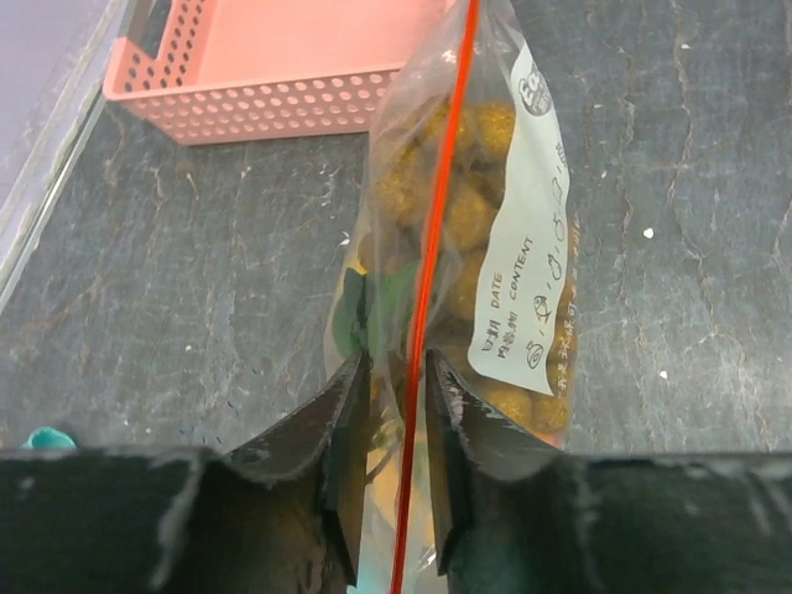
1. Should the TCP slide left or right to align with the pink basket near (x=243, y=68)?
That's left.
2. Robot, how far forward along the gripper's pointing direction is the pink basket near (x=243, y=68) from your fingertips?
I'd say 39.9 cm.
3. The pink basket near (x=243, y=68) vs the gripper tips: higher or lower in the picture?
The pink basket near (x=243, y=68) is higher in the picture.
